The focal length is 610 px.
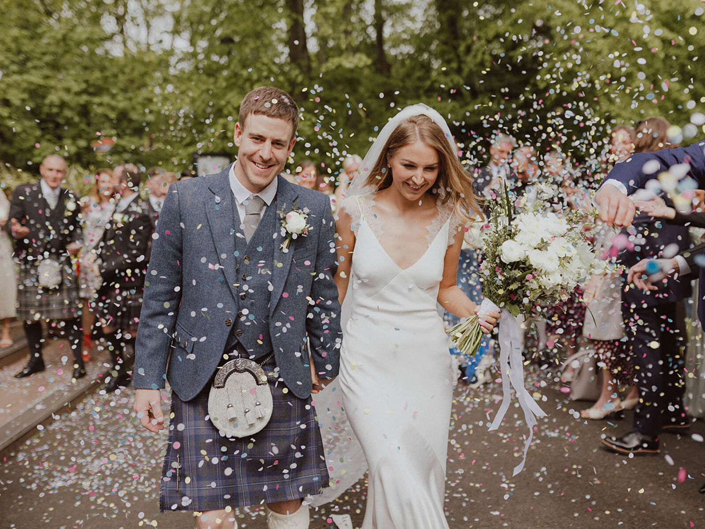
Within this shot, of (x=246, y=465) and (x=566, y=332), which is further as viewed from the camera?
(x=566, y=332)

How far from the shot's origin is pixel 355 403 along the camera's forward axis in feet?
10.5

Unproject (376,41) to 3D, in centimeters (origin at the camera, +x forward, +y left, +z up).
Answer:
(1606, -63, 592)

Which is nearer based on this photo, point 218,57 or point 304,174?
point 304,174

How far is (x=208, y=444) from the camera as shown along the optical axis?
110 inches

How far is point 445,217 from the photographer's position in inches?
140

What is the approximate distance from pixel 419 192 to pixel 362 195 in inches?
19.4

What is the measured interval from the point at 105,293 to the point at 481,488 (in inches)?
217

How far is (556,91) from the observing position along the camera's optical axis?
11.9m

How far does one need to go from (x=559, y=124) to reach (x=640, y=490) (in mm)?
3693

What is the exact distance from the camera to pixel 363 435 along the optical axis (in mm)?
3105

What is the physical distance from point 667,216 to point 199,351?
311cm

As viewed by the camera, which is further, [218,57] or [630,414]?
[218,57]

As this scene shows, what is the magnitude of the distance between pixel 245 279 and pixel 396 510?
133 cm

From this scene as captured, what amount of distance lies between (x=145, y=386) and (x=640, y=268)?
3.68 m

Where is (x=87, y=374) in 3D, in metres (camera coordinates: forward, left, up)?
(7.72, 3.37, -1.39)

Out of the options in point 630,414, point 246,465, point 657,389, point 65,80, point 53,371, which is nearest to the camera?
point 246,465

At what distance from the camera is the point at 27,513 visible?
14.0ft

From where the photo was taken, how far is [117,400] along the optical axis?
6946 mm

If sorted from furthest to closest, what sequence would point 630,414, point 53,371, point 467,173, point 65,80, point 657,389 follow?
point 65,80
point 53,371
point 630,414
point 657,389
point 467,173

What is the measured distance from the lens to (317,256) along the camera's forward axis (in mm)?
3104

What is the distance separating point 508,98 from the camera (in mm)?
13348

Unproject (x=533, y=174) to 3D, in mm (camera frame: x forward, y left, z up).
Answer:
(6689, -2004, 997)
